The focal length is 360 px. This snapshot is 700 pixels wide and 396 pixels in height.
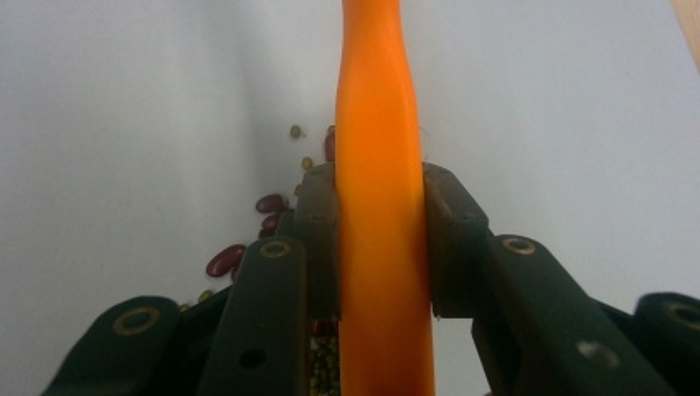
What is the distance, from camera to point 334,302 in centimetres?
7.9

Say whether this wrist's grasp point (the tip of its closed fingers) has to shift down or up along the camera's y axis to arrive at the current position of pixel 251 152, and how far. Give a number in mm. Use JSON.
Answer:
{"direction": "up", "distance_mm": 25}

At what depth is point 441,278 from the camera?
0.260ft

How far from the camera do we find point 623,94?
228 mm

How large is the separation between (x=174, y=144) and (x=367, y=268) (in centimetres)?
9.7

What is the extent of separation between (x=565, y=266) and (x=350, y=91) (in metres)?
0.16

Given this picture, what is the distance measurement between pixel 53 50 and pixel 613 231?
27.6cm

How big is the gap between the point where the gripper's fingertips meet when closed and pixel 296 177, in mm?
50

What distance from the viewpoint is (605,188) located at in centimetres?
20.6

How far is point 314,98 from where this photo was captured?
6.27 inches

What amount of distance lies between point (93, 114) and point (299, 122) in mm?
76

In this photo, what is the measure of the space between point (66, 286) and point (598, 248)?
24.2cm

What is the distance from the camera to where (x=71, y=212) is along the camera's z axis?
12.2 centimetres

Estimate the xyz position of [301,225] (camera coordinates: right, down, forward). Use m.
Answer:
(-0.010, 0.006, 0.076)

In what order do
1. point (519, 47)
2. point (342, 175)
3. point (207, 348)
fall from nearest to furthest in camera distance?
point (207, 348)
point (342, 175)
point (519, 47)

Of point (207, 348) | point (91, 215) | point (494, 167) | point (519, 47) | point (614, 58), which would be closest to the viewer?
point (207, 348)

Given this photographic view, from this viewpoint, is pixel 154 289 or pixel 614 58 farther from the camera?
pixel 614 58

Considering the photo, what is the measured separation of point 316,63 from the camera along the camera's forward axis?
16.3cm

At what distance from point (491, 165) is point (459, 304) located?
0.12 metres

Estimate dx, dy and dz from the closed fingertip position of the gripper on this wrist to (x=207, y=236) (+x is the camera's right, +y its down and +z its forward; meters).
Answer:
(-0.062, 0.008, 0.022)

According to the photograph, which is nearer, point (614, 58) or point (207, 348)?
point (207, 348)

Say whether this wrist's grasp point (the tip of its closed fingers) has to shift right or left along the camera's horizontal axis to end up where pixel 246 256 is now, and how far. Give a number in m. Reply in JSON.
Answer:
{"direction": "left", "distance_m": 0.029}

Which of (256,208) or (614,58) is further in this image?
(614,58)

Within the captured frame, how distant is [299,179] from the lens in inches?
5.88

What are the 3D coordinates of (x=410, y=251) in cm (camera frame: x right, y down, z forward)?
(1.4, 1.2, 8.3)

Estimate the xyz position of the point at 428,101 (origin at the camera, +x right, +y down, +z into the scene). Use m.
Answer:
(0.039, -0.048, 0.178)

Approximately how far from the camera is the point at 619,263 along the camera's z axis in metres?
0.20
